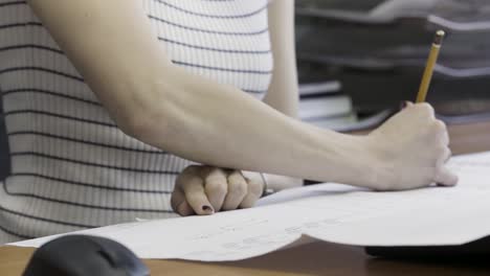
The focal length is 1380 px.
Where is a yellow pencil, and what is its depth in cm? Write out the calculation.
Location: (430, 66)
Opposite edges: (419, 101), (441, 30)
Span in pixels = sqrt((441 - 419)^2 + (101 - 30)^2) = 74 px
True span ≈ 7.6 cm
Distance = focal length * true span / span in pixels = 1380 * 7.6 / 74 = 141.7 cm
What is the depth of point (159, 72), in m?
1.28
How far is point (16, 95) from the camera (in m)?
1.49
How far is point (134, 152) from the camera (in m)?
1.46
